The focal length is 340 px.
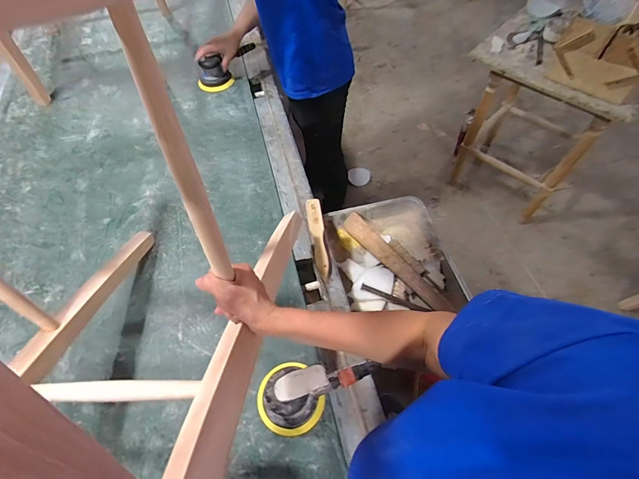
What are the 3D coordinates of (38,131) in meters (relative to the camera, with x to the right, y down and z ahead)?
(-0.833, -0.322, 1.025)

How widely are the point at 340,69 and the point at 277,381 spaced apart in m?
0.874

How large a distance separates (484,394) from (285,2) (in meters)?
0.953

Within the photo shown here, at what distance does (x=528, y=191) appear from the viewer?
5.158 feet

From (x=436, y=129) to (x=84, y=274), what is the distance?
1720 mm

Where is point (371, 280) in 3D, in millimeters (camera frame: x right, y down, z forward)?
(125, 97, 817)

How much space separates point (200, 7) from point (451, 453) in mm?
1648

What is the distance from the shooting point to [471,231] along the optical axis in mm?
1598

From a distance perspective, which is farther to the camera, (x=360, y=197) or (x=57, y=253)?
(x=360, y=197)

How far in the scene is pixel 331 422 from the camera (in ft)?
1.966

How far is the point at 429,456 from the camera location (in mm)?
233

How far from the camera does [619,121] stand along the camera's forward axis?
103.4 centimetres

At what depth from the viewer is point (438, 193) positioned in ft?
5.424

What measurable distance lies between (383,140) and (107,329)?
1.561 meters

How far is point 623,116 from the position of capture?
1016 millimetres

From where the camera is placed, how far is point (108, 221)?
2.774 feet

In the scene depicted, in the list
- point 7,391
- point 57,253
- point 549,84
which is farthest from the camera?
point 549,84

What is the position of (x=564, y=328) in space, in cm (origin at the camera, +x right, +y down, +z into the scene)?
(14.4, 5.3, 20.3)

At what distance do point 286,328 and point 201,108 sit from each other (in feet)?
2.808

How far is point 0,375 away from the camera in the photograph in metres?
0.157

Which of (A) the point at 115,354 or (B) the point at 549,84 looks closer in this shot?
(A) the point at 115,354

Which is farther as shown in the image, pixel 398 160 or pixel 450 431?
pixel 398 160

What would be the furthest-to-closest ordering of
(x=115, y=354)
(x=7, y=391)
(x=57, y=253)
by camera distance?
(x=57, y=253)
(x=115, y=354)
(x=7, y=391)
